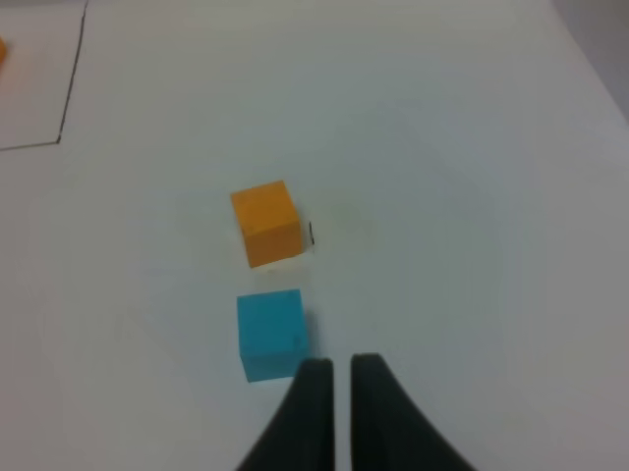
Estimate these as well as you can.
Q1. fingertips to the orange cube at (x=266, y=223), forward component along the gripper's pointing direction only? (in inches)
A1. Looks like 10.7in.

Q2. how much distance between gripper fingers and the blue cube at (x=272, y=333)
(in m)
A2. Roughly 0.235m.

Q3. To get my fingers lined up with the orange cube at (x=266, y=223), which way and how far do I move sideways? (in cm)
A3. Looks like 2.7cm to the left.

